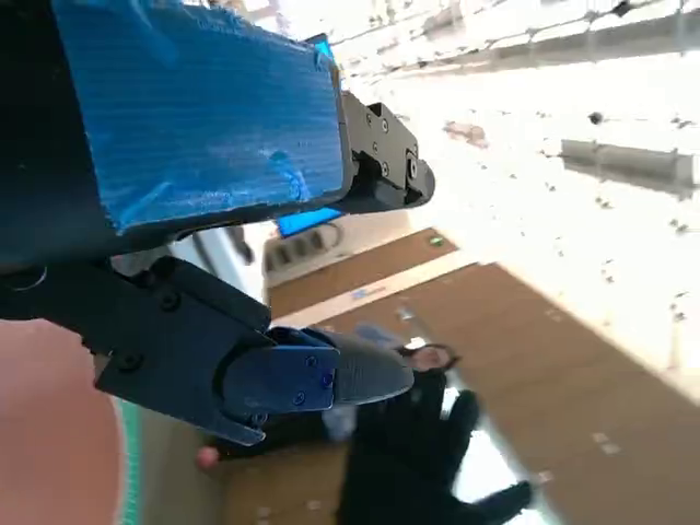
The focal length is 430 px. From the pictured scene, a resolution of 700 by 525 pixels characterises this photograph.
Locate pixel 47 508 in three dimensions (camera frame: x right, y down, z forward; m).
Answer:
(-0.193, 0.156, 0.272)

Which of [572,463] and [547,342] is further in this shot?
[547,342]

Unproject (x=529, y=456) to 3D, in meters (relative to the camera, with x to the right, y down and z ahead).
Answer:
(0.872, 0.922, 2.048)

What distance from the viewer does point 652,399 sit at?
210.0 cm

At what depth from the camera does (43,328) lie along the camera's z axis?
0.950ft

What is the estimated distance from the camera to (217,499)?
7.760 ft

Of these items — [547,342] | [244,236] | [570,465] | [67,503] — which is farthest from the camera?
[547,342]

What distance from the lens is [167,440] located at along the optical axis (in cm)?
210.8

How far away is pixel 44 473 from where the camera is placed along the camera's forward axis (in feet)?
0.928

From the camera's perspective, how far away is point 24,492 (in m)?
0.273

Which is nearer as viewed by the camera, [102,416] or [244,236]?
[102,416]

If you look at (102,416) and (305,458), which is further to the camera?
(305,458)

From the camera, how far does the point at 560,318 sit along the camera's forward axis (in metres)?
2.891

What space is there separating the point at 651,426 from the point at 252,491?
2040 millimetres

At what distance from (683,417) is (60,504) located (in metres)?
2.492

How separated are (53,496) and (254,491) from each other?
2.365m

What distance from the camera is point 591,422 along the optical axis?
82.49 inches

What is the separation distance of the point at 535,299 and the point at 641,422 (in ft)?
4.244

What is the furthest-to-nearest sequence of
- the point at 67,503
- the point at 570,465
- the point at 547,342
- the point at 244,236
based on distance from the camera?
the point at 547,342, the point at 570,465, the point at 244,236, the point at 67,503

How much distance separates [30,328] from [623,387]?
102.82 inches

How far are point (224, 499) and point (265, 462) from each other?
0.934 ft

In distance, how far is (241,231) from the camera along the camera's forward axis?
1392 mm

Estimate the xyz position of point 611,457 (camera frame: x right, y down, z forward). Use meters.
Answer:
(1.180, 0.863, 1.904)
